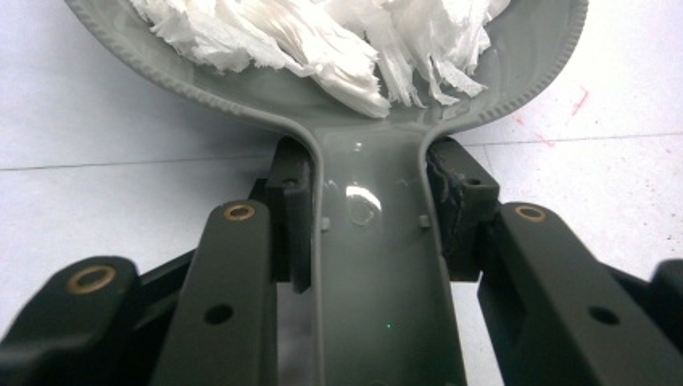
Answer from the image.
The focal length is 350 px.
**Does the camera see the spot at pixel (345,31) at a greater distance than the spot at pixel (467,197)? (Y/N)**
Y

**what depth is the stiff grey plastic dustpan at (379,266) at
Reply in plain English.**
The estimated depth of the stiff grey plastic dustpan at (379,266) from the camera is 8.3 cm.

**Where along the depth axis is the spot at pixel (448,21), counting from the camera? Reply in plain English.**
The spot at pixel (448,21) lies at roughly 11.5 cm from the camera.

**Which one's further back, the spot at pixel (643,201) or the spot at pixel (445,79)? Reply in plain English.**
Between the spot at pixel (643,201) and the spot at pixel (445,79), the greater distance from the camera belongs to the spot at pixel (643,201).

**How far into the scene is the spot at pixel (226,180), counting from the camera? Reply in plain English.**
The camera sees the spot at pixel (226,180) at a depth of 11.2 cm.

